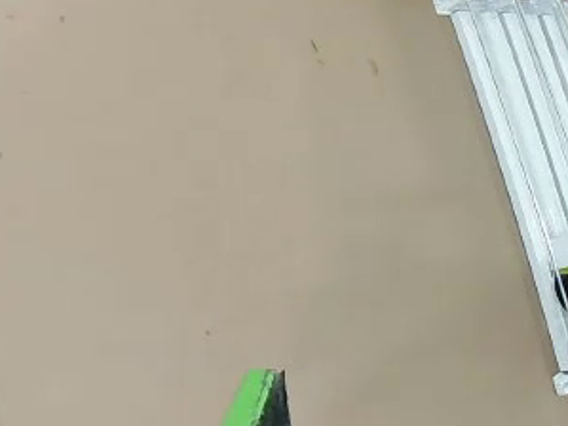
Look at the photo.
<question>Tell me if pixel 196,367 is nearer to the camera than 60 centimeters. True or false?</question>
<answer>true</answer>
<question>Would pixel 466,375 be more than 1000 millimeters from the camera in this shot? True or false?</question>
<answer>false</answer>
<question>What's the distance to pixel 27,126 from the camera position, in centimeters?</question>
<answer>It's roughly 37.2 centimeters from the lens.</answer>
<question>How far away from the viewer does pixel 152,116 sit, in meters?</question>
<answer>Close to 0.417 meters.</answer>
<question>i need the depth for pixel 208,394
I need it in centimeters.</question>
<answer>The camera is 39.7 centimeters from pixel 208,394.</answer>
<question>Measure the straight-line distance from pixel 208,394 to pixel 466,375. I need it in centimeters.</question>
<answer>Just about 22.0 centimeters.</answer>
